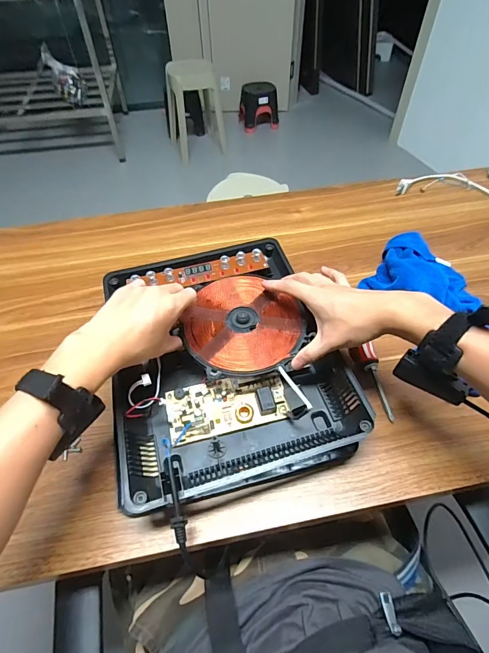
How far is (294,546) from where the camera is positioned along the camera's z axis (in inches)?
19.44

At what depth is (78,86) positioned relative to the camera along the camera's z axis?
7.022 ft

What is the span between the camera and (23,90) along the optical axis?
2.14 metres

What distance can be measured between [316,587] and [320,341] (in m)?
0.28

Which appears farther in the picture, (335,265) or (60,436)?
(335,265)

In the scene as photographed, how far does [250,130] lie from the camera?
264.6 centimetres

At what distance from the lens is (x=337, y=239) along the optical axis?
2.221 feet

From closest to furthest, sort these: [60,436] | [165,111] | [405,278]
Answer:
[60,436] → [405,278] → [165,111]

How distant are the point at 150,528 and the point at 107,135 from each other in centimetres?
241.7

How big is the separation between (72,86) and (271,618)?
8.609 feet

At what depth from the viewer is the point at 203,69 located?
7.556ft

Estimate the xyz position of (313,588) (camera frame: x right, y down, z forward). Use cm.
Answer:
(7.9, 30.0, 42.4)

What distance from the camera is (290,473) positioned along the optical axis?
423 millimetres

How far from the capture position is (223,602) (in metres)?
0.42

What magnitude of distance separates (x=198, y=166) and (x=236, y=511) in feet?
8.47

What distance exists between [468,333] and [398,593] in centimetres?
33.3

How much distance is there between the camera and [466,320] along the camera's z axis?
0.34 m

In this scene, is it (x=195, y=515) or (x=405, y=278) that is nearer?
(x=195, y=515)

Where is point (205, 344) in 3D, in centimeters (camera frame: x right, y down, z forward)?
(-4.8, 2.2, 45.5)

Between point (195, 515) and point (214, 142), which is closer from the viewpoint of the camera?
point (195, 515)

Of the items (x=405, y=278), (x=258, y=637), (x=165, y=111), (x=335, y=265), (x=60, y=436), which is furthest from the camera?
(x=165, y=111)

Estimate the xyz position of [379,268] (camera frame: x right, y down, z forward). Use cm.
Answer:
(22.1, -9.5, 60.3)

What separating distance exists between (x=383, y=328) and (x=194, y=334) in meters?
0.22
